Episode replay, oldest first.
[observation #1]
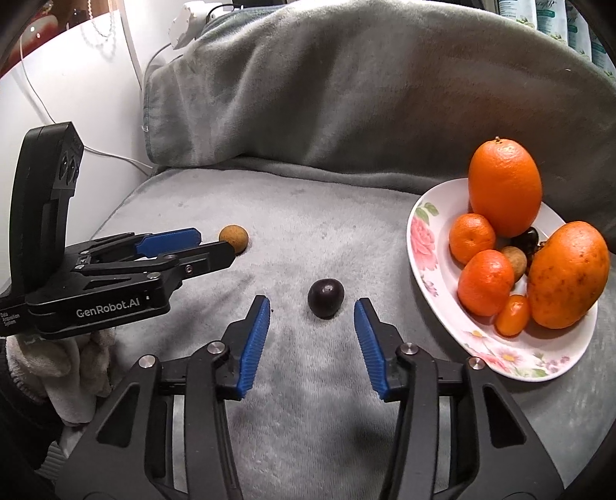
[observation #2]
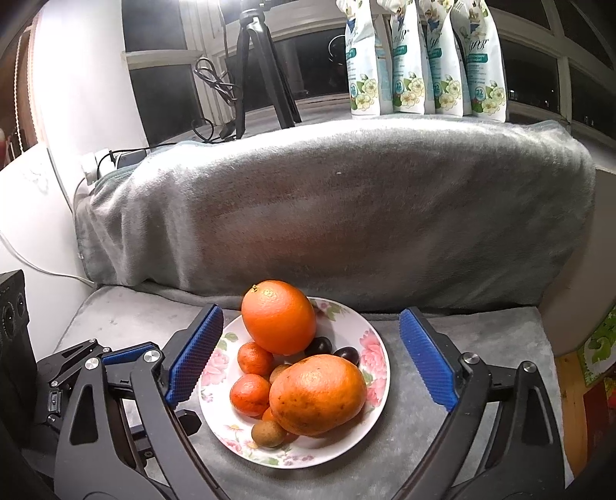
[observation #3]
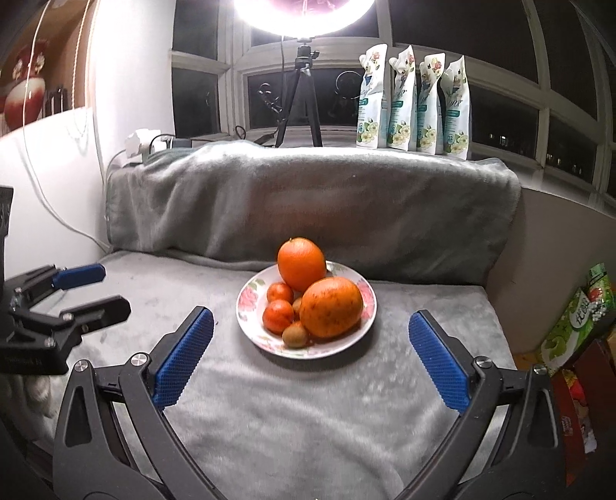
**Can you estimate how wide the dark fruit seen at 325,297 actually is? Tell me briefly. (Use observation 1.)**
The physical width of the dark fruit seen at 325,297 comes out to 0.9 inches.

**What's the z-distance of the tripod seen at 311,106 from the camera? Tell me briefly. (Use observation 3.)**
Along the camera's viewing axis, the tripod seen at 311,106 is 13.9 inches out.

